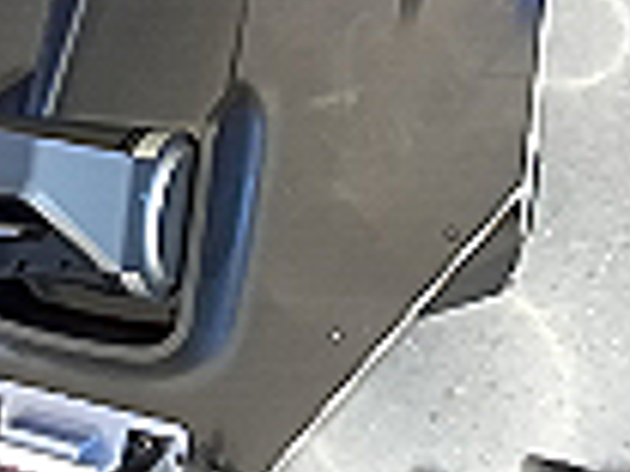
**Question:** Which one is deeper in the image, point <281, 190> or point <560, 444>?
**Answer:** point <560, 444>

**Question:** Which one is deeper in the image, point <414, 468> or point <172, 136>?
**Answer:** point <414, 468>

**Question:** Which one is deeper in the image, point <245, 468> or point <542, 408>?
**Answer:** point <542, 408>

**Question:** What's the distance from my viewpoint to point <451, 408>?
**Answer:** 26.8 in

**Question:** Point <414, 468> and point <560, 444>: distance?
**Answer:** 6.6 in

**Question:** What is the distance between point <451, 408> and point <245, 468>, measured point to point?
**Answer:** 14.3 in

